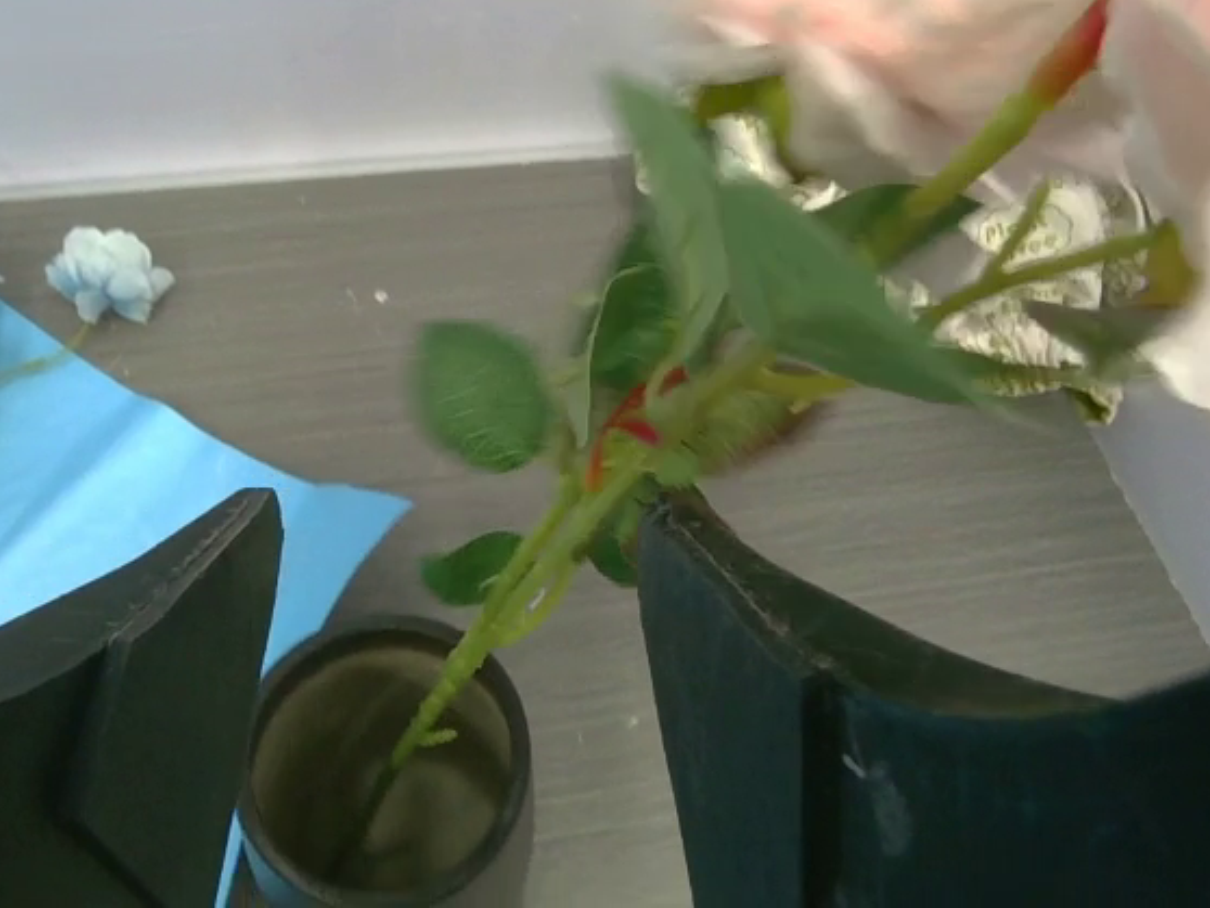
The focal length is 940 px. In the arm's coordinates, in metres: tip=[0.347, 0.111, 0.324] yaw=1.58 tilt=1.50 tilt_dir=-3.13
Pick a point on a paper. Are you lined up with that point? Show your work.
Paper: at (50, 473)
Where the gripper would land if lowered straight down: (462, 866)
Error right in the picture ≈ -0.218 m
Error up in the picture ≈ 0.186 m
Picture right, in the arm's axes = (cos(yaw), sin(yaw)) = (cos(1.58), sin(1.58)) = (-0.009, 1.000)
Picture up, in the arm's axes = (-sin(yaw), cos(yaw)) = (-1.000, -0.009)
Move = error right · picture right + error up · picture up = -0.218 · (-0.009, 1.000) + 0.186 · (-1.000, -0.009) = (-0.184, -0.220) m
Goal = tip + move = (0.347, 0.111) + (-0.184, -0.220) = (0.163, -0.109) m
Distance to move = √((-0.184)² + (-0.220)²) = 0.287 m
Lined up (within 0.02 m)? 0.287 ≥ 0.02, so no
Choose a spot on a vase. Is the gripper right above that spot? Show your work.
Vase: at (478, 852)
Where the gripper would land if lowered straight down: (462, 866)
Error right in the picture ≈ 0.005 m
Error up in the picture ≈ -0.033 m
Picture right, in the arm's axes = (cos(yaw), sin(yaw)) = (cos(1.58), sin(1.58)) = (-0.009, 1.000)
Picture up, in the arm's axes = (-sin(yaw), cos(yaw)) = (-1.000, -0.009)
Move = error right · picture right + error up · picture up = 0.005 · (-0.009, 1.000) + (-0.033) · (-1.000, -0.009) = (0.033, 0.005) m
Goal = tip + move = (0.347, 0.111) + (0.033, 0.005) = (0.380, 0.116) m
Distance to move = √(0.033² + 0.005²) = 0.033 m
Lined up (within 0.02 m)? 0.033 ≥ 0.02, so no
